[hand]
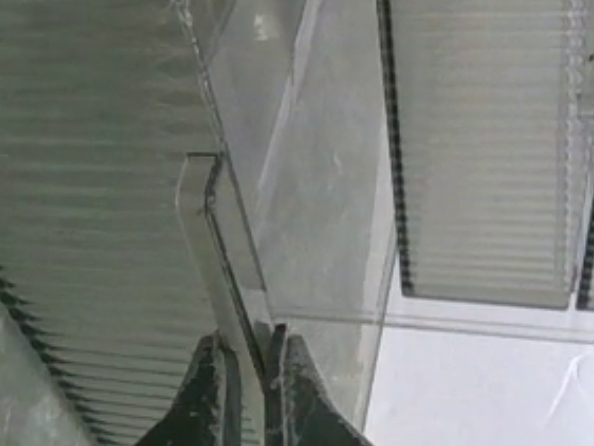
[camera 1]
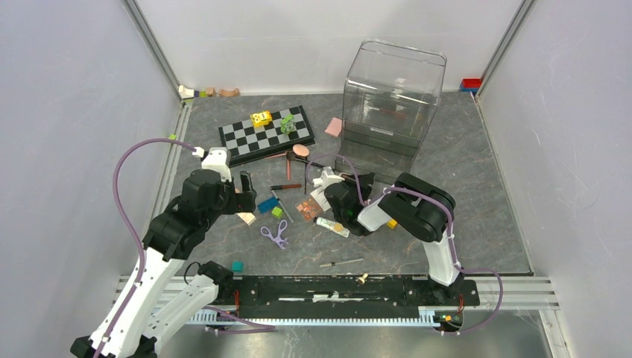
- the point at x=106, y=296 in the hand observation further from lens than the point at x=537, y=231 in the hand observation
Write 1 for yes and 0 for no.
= 0
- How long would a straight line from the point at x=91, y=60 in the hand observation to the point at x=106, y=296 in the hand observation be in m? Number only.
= 0.052
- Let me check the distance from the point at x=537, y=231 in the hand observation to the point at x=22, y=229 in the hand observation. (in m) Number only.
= 0.146
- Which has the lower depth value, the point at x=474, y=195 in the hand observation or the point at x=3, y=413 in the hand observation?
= point at x=3, y=413 in the hand observation
